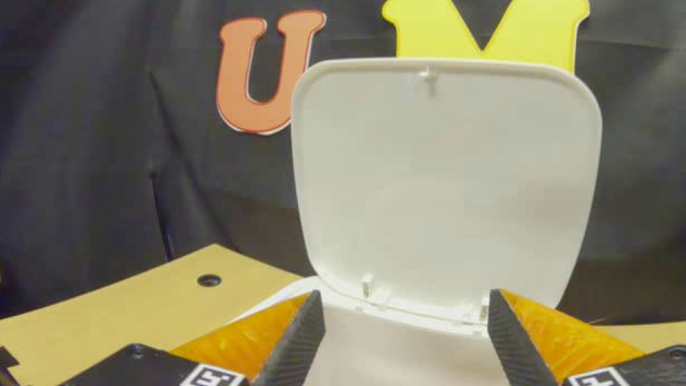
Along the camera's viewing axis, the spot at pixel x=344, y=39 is 61 cm out.
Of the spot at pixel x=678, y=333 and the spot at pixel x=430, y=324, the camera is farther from the spot at pixel x=678, y=333.
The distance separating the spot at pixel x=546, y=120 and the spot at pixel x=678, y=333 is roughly 63 cm.
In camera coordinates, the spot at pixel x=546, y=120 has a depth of 15 cm.
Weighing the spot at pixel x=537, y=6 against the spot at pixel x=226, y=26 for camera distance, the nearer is the spot at pixel x=537, y=6.
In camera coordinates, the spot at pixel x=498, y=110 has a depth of 16 cm.
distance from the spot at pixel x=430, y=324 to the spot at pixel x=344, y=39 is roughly 58 cm
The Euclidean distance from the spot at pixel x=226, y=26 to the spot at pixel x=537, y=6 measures 73 cm.
